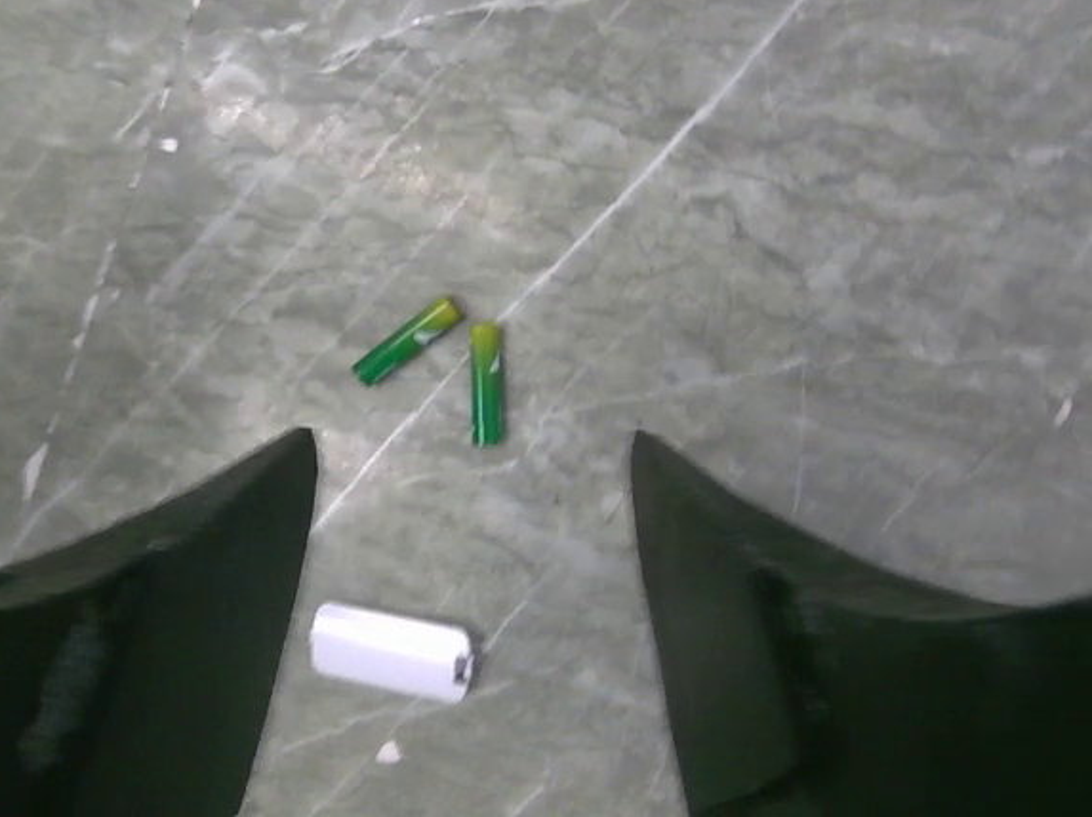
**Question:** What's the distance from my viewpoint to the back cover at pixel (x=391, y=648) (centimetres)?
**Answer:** 27.4 centimetres

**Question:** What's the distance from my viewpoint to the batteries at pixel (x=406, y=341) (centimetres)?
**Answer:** 26.5 centimetres

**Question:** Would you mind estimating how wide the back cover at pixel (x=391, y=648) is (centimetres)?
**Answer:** 2.8 centimetres

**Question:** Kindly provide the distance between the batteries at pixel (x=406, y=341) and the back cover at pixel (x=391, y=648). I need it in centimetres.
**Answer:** 11.3 centimetres

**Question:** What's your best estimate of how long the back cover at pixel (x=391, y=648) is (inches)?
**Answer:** 2.5 inches

